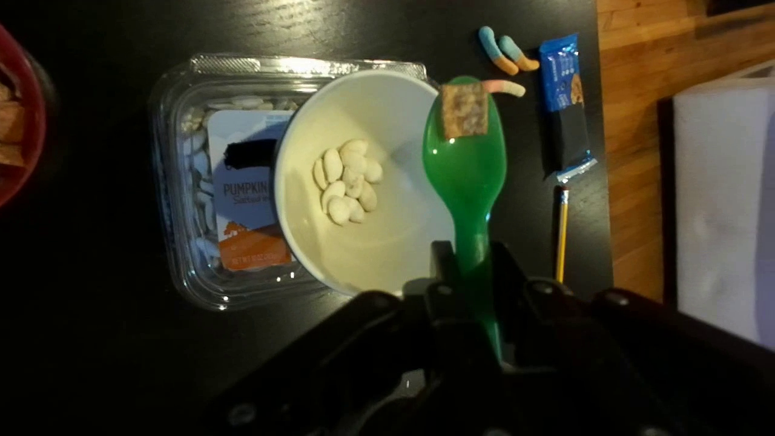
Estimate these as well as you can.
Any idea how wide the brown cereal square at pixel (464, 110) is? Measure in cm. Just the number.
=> 1.7
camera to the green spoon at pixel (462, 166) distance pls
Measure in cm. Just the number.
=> 16.0
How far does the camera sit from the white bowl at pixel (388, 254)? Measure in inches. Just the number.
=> 10.5
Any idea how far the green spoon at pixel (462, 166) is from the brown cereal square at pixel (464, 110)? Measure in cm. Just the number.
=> 2.1
